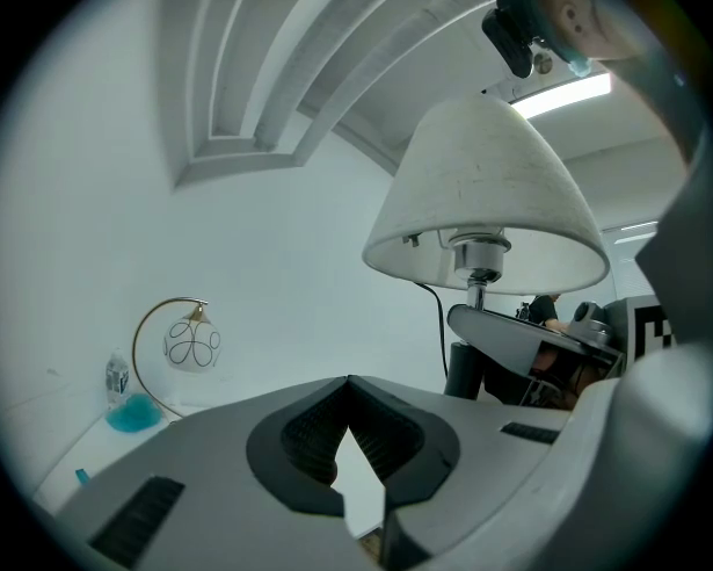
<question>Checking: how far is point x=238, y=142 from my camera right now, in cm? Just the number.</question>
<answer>62.7</answer>
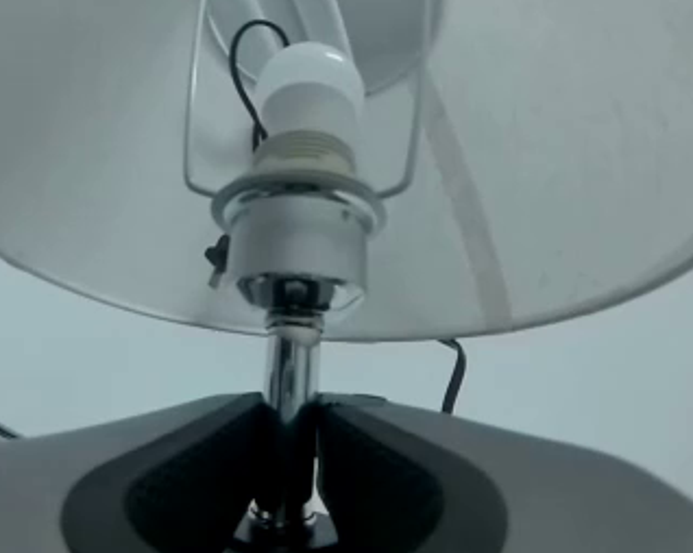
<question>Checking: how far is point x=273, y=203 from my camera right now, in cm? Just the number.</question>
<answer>9.8</answer>
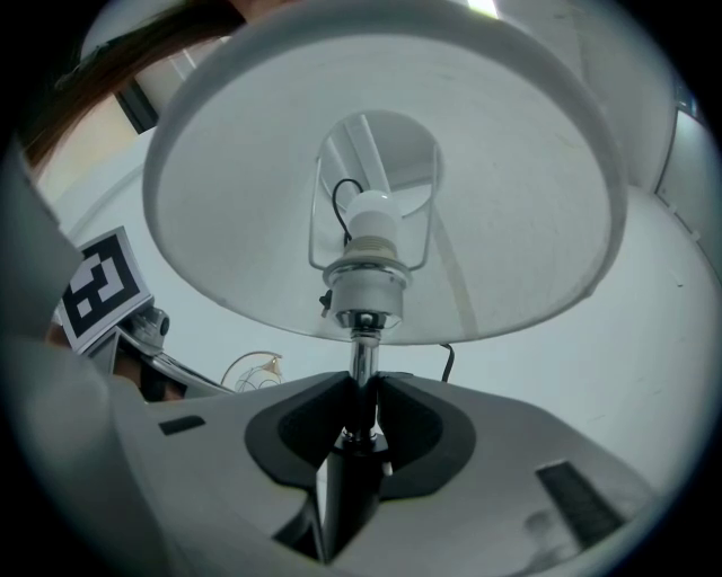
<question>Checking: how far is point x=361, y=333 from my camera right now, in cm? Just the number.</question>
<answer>10.2</answer>
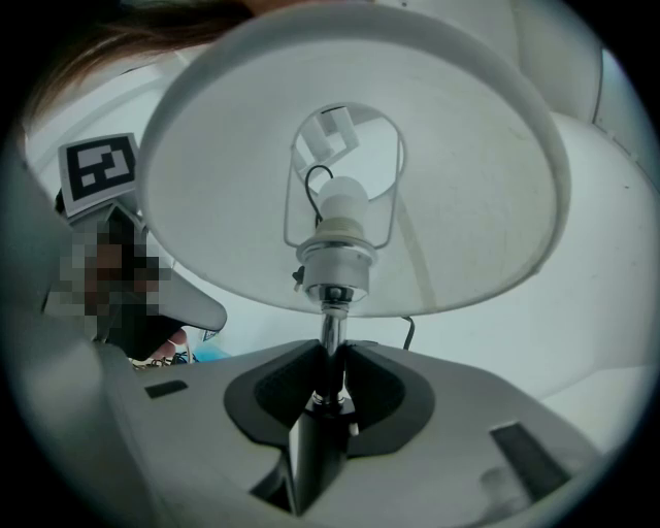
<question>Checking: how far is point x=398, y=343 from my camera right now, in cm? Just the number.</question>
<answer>30.9</answer>
